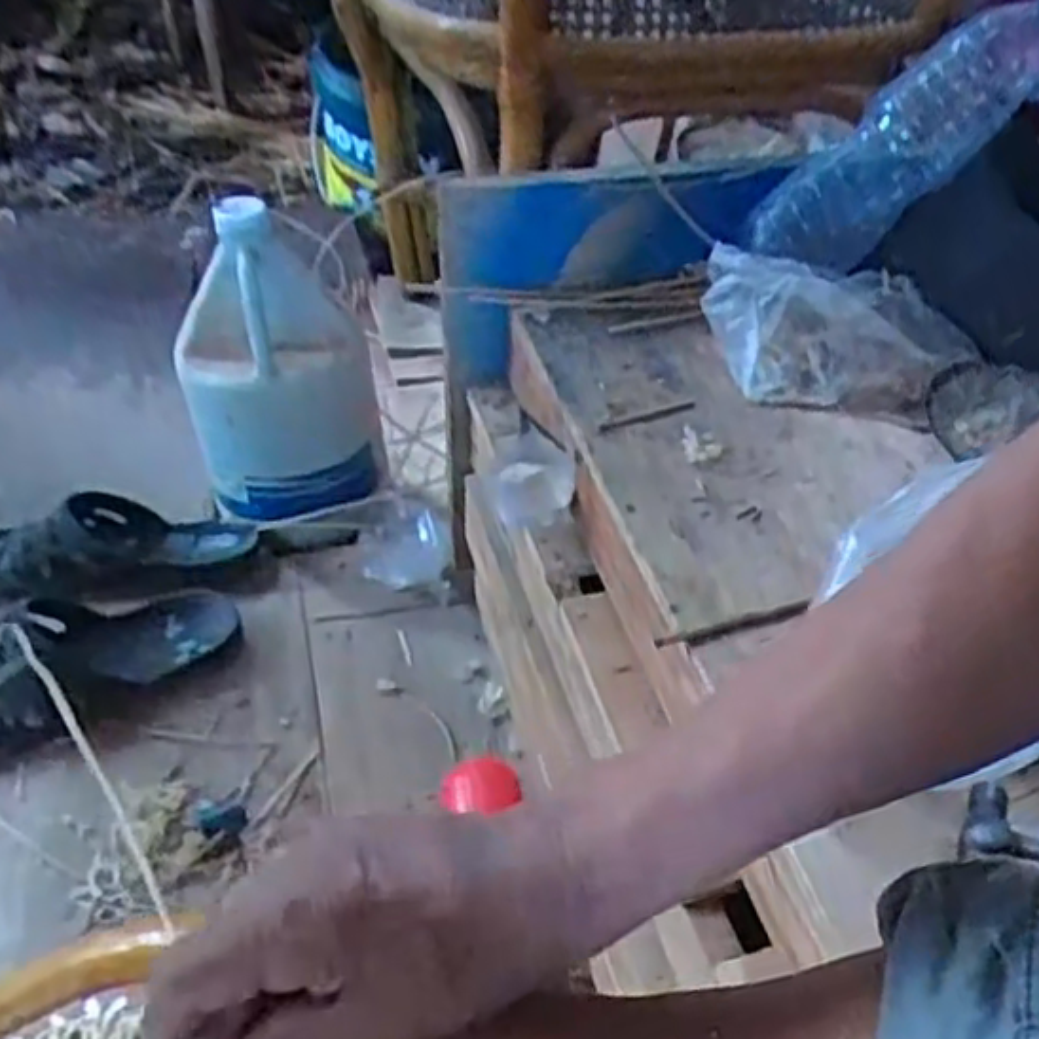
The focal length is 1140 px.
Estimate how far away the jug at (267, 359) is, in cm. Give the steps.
Endpoints: (220, 198), (320, 509)
Physical span ≈ 26.8 cm
Span in pixels = √((320 - 220)² + (509 - 198)²) = 327 px
Distance = focal length · physical span / span in pixels = 1140 · 26.8 / 327 = 93.4 cm
